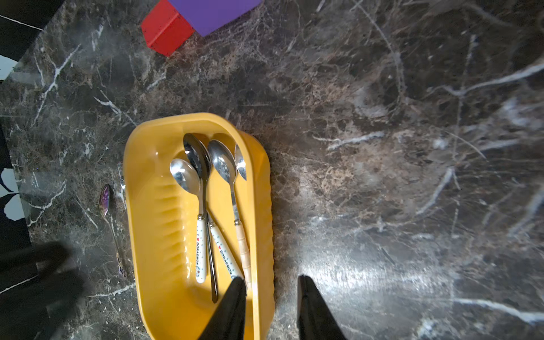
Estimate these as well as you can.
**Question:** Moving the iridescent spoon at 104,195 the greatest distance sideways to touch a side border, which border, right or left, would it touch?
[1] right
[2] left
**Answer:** 1

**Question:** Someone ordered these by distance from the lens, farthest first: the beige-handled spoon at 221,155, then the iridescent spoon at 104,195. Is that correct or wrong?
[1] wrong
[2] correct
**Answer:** 1

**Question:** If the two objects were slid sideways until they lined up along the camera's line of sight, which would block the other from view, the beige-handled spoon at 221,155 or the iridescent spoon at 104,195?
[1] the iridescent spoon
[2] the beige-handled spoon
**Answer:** 2

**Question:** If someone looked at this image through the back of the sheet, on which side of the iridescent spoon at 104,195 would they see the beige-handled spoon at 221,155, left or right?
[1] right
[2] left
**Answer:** 2

